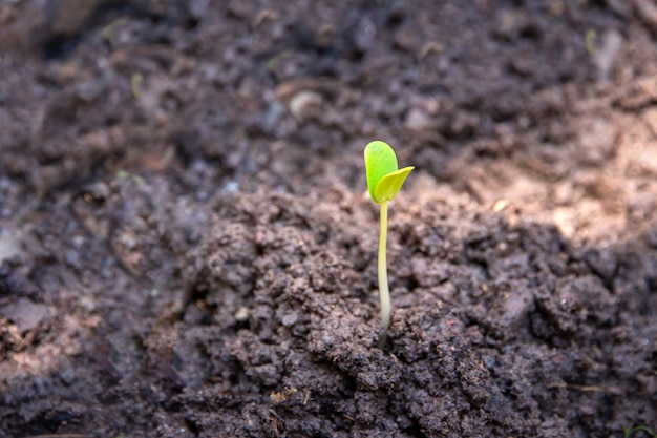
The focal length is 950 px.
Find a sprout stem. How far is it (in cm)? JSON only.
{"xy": [383, 275], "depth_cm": 30.5}
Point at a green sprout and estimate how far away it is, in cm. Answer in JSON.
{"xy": [381, 194], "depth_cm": 29.1}
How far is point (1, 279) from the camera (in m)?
0.35
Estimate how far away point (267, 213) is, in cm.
34.9
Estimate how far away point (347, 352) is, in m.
0.30
